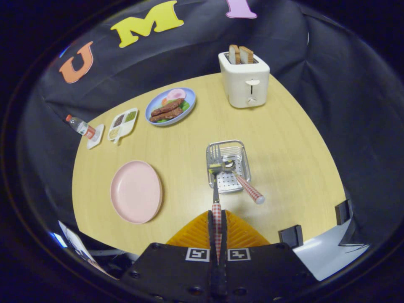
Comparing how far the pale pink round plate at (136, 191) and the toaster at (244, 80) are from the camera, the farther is the pale pink round plate.
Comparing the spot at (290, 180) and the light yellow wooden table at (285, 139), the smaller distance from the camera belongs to the spot at (290, 180).
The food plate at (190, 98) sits 0.485 m from the camera.
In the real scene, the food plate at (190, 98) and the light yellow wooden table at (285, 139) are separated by 0.377 m, point to point.
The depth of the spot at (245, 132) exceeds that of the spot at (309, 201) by 0.145 m.
